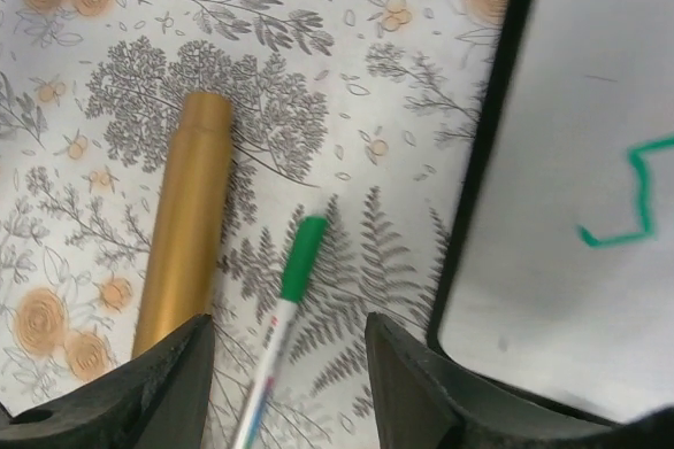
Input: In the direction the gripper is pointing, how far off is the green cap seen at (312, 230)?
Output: around 8.1 centimetres
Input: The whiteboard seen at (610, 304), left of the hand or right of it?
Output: right
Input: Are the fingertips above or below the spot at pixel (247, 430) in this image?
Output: above
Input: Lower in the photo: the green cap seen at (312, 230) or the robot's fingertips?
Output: the robot's fingertips
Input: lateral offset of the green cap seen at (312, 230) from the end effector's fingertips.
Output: right: 1.1 centimetres
